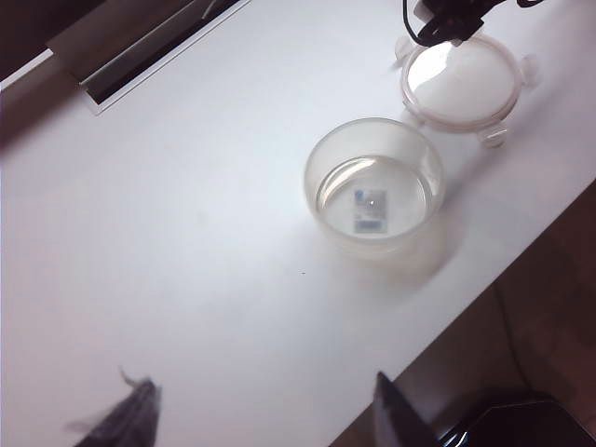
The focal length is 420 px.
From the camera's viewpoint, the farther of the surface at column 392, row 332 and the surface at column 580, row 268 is the surface at column 580, row 268.
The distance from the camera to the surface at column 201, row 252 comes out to 0.535 m.
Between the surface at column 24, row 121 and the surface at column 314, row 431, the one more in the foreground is the surface at column 314, row 431.
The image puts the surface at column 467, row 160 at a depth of 0.540 m.
